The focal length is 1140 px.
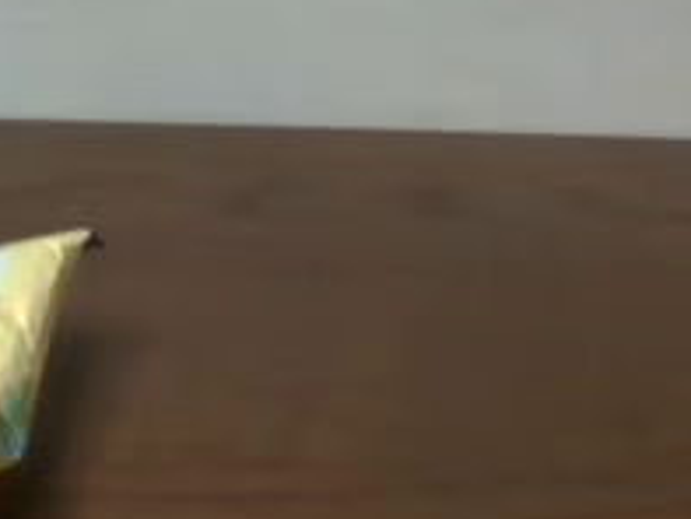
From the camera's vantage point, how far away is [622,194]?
1.875ft

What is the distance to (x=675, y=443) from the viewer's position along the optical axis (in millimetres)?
401

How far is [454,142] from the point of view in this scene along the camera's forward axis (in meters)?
0.61

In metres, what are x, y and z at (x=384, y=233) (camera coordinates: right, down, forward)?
(0.016, -0.011, 0.518)

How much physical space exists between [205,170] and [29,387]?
0.841 feet

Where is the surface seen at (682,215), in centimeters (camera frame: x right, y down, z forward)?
(15.4, -2.0, 55.3)

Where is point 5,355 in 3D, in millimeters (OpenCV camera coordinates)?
(-97, 27, 314)

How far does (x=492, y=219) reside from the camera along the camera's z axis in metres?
0.54

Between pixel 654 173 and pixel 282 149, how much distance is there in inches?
7.36

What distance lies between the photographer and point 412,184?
0.56m

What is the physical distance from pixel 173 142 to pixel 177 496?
0.27 metres

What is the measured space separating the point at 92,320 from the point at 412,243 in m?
0.15

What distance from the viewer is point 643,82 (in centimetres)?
61.6

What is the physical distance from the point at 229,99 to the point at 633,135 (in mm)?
216

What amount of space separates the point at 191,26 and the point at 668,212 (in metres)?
0.25

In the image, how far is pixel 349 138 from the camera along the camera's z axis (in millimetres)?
605

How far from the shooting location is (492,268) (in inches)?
19.54

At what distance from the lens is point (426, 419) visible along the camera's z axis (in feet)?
1.31
